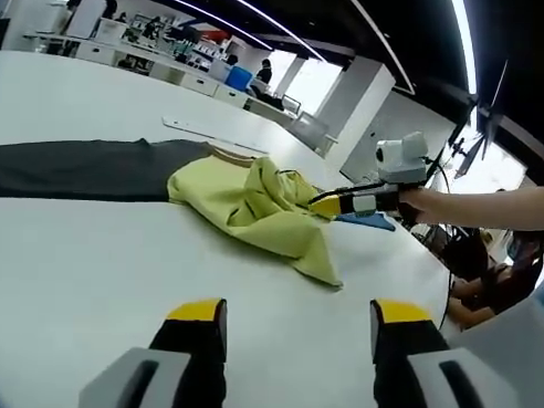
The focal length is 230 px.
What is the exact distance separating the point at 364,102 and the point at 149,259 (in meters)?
4.623

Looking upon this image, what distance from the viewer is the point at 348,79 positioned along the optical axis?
403.3 centimetres

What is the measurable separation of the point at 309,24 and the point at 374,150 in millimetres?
3176

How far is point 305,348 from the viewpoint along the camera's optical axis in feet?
0.525

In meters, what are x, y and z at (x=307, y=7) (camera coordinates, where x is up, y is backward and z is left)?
(3.528, -3.028, -0.526)

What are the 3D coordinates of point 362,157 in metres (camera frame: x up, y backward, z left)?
(1.066, -4.956, -2.038)

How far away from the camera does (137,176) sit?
237mm

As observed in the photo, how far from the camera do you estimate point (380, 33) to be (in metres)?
2.571

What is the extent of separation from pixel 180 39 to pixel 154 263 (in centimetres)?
620.3

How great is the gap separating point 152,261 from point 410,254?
0.565 meters

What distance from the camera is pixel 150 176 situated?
252 mm

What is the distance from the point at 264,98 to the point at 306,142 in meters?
0.781

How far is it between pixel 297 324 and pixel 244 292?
53mm

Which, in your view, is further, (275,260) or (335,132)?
(335,132)

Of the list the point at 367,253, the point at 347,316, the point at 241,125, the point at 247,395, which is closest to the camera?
the point at 247,395

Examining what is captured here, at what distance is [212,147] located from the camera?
0.417 meters

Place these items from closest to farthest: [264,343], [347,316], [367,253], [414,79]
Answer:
[264,343]
[347,316]
[367,253]
[414,79]

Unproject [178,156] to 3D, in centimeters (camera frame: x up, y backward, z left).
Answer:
(7.1, -32.9, 14.3)

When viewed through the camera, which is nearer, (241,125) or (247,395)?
(247,395)

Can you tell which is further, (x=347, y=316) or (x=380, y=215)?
(x=380, y=215)

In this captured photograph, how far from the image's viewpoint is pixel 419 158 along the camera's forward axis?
0.911ft

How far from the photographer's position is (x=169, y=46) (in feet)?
14.502

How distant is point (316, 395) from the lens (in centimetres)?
12.3
